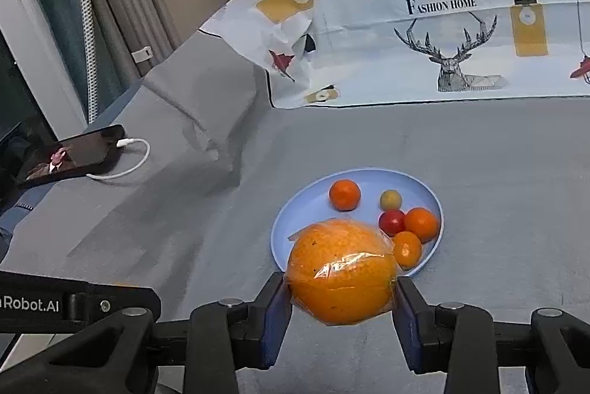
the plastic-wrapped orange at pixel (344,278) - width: 3.4 cm
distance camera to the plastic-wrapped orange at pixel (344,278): 12.6 cm
